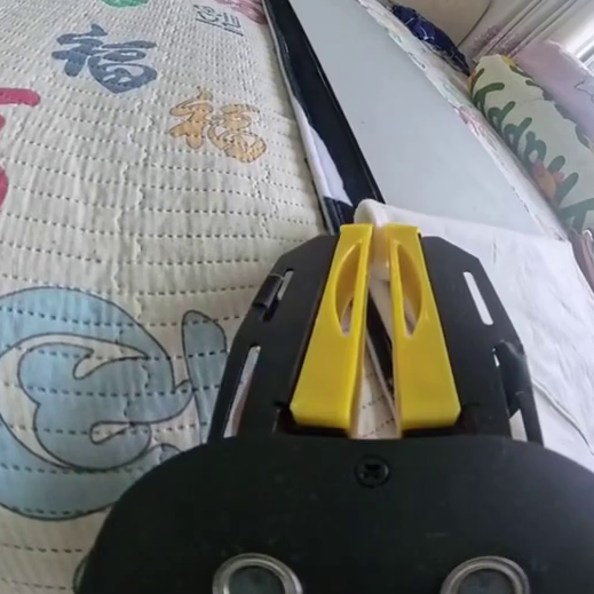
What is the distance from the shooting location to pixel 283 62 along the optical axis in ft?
1.407

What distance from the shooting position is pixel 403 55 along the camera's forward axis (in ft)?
3.442

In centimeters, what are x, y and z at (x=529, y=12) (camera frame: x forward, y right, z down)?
(168.2, 213.6, -271.4)

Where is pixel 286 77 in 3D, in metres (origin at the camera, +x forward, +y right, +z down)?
(0.412, -0.032, -0.323)

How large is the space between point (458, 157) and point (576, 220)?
1246 millimetres

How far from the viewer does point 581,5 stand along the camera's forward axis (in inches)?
48.54

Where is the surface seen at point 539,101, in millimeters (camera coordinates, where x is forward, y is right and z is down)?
(1336, 1477, -1177)

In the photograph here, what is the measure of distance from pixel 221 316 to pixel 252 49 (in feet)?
1.441

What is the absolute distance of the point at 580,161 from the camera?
3.824 ft

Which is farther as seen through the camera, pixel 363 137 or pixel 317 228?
pixel 363 137

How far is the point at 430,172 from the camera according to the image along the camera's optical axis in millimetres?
499

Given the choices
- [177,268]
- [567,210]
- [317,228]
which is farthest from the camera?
[567,210]

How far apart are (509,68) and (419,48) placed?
2.234ft

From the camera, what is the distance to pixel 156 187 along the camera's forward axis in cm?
25.2

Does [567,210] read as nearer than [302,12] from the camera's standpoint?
No

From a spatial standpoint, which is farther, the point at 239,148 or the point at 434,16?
the point at 434,16

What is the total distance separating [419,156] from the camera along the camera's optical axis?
20.08 inches

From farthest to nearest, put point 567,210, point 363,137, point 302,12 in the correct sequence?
point 567,210 → point 302,12 → point 363,137

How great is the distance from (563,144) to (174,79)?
1964 millimetres

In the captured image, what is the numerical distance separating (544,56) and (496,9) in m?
1.659

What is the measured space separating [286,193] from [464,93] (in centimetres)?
221.0

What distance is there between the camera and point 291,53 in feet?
1.501

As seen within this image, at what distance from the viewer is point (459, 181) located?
0.561 metres
